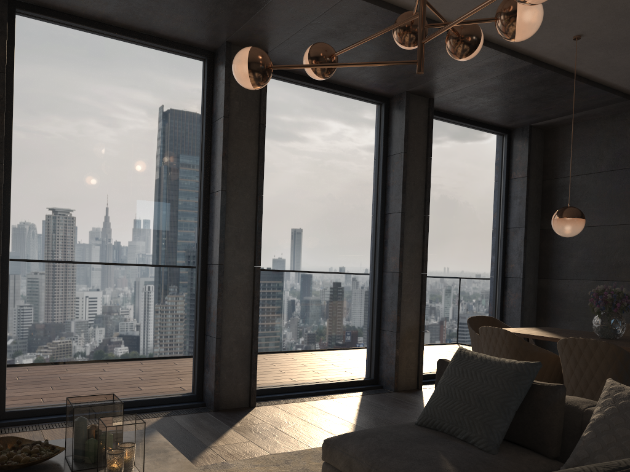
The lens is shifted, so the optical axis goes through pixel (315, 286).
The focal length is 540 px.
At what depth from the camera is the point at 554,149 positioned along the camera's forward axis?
21.3 ft

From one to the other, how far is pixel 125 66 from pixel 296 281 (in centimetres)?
231

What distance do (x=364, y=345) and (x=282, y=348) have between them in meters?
0.96

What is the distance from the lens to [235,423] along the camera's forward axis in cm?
412

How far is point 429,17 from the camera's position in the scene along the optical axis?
3961mm

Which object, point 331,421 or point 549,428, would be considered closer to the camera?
point 549,428

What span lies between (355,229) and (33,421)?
330 centimetres

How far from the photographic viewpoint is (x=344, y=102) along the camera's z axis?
211 inches

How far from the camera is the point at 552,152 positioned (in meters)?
6.50

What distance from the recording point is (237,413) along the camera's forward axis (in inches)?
173

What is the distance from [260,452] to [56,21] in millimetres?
3422

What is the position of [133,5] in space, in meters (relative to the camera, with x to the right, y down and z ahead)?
(-1.29, -1.99, 3.85)

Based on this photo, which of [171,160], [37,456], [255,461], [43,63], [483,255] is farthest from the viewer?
[483,255]

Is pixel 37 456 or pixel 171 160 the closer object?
pixel 37 456

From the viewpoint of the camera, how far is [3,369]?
3.86 metres

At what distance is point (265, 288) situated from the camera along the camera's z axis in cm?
498

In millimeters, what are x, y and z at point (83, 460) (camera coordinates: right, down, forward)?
(-941, 709, 2207)

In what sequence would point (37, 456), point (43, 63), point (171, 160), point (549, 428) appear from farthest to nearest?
point (171, 160) > point (43, 63) > point (549, 428) > point (37, 456)

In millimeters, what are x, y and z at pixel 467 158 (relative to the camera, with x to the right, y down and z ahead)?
(1773, -1480, 6301)

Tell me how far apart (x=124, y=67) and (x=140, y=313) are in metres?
1.94

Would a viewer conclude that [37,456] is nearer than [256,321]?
Yes

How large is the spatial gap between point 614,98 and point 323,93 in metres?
2.89

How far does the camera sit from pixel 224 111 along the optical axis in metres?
4.39
